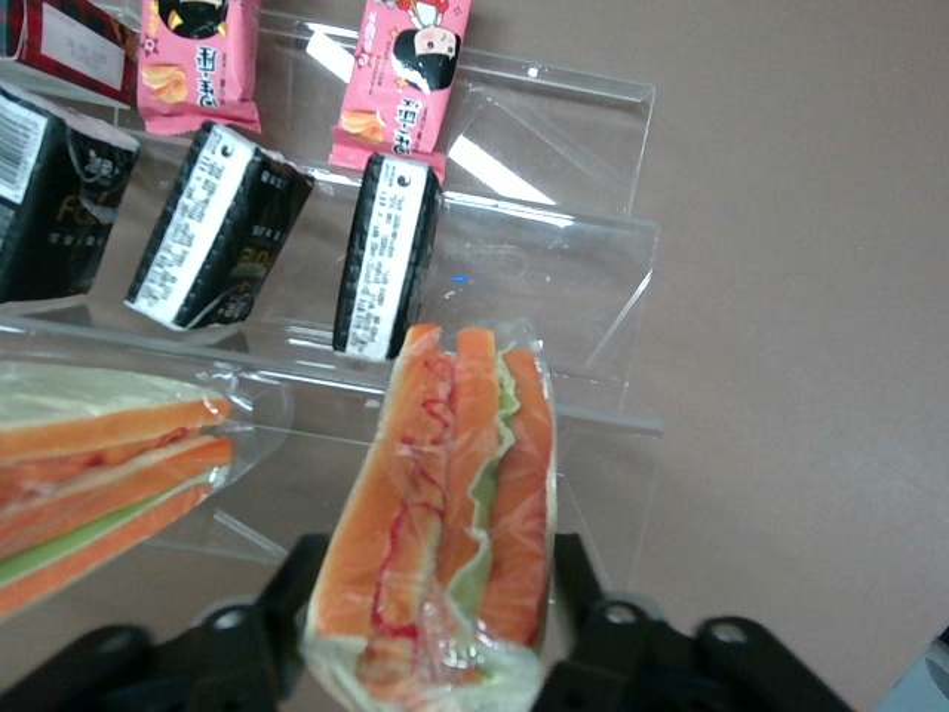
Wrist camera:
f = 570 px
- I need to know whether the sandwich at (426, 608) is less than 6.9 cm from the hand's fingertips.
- Yes
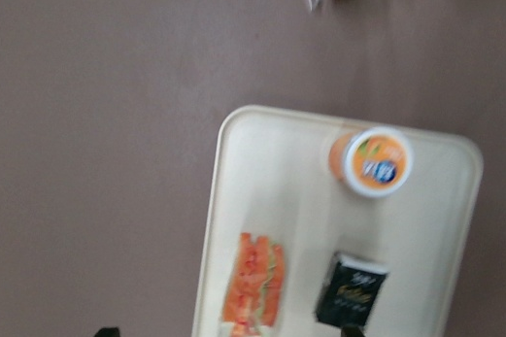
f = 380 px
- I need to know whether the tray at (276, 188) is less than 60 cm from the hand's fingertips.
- Yes
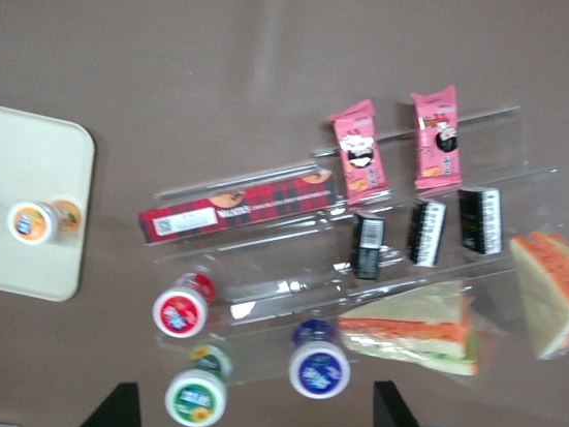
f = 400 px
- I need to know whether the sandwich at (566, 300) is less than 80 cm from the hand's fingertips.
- Yes
